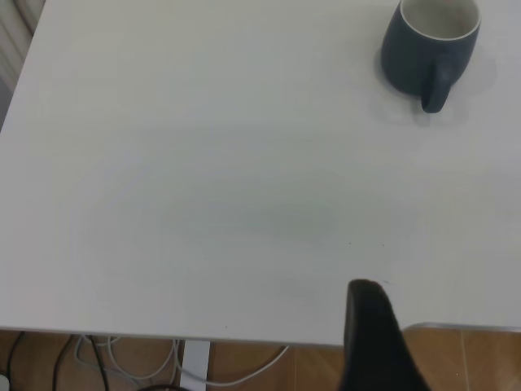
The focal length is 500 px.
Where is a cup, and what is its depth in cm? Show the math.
Pixel: (429, 41)
Edge pixels: (387, 32), (467, 62)
Span in the image = √((467 − 387)² + (62 − 32)²) = 85 px
Real span ≈ 9.2 cm
Depth = focal length × real span ÷ span in the image = 500 × 9.2 ÷ 85 = 54.1 cm
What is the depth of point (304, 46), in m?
0.607
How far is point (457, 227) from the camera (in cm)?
49.8
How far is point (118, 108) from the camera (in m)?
0.573
